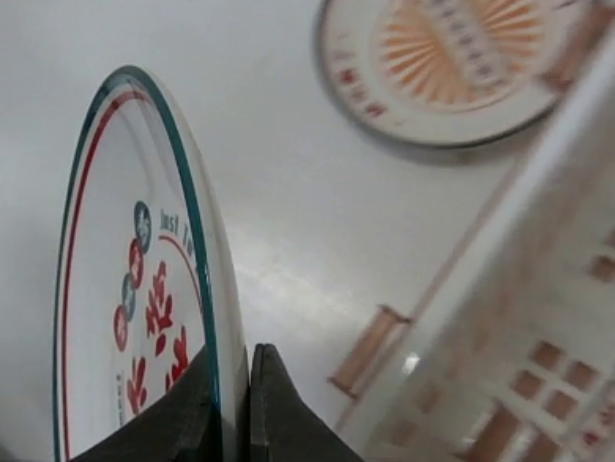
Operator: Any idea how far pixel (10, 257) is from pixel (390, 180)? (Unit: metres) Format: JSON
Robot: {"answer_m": 0.328}
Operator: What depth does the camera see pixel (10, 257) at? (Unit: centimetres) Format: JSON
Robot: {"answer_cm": 51.8}
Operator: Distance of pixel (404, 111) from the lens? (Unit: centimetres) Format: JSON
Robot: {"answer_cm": 46.4}
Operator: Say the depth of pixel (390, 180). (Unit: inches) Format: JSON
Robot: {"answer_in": 18.0}
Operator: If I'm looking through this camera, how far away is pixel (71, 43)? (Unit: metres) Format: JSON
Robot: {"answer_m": 0.571}
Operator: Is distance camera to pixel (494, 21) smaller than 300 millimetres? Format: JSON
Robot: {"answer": false}
